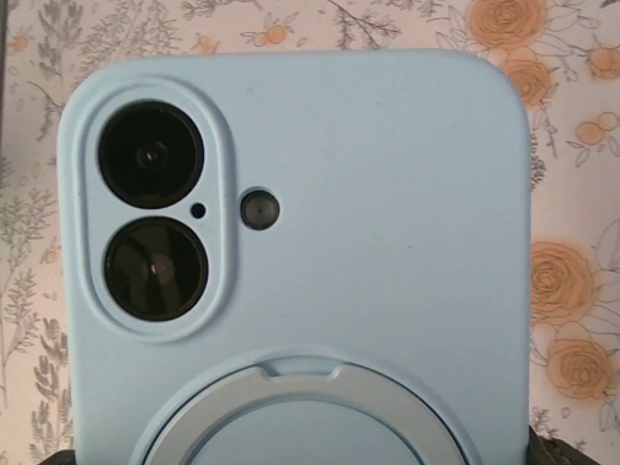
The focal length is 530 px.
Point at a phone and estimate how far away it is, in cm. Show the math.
Pixel: (297, 186)
Endpoints: (68, 314), (528, 314)
Size in pixels = 528 − 68 = 460 px
True size ≈ 7.3 cm
Distance from the camera = focal length × true size ÷ size in pixels = 530 × 7.3 ÷ 460 = 8.4 cm
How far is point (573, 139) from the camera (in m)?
0.256
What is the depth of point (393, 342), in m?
0.083
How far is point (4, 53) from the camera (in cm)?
38.3
